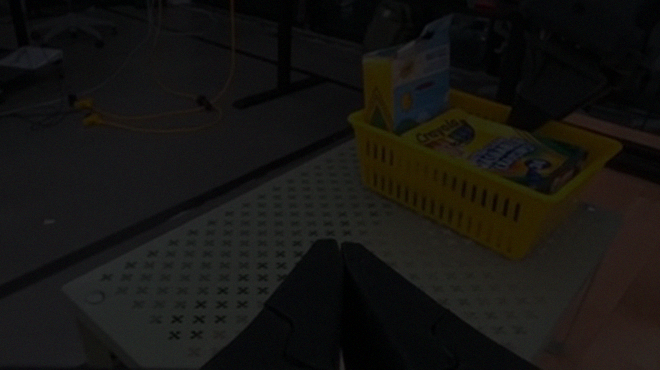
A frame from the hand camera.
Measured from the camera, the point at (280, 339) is 6.6 cm away.
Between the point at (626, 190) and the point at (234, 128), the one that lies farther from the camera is the point at (234, 128).
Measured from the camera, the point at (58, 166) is 174.1 cm away.
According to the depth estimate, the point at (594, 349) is 45.0 cm from the camera.
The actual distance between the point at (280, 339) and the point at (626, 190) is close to 68.7 cm.
